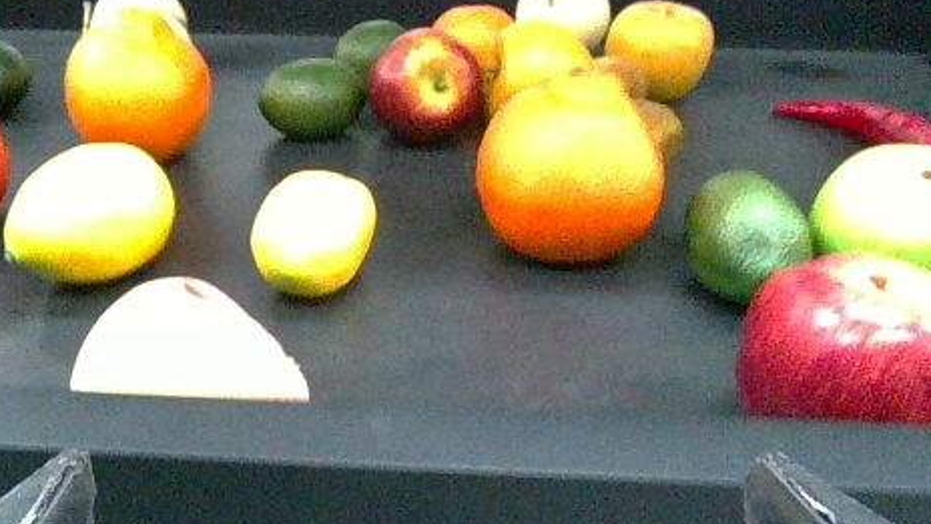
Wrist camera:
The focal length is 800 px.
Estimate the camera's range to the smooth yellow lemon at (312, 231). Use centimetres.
It's roughly 38.2 centimetres from the lens.
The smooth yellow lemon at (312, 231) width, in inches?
roughly 2.3 inches
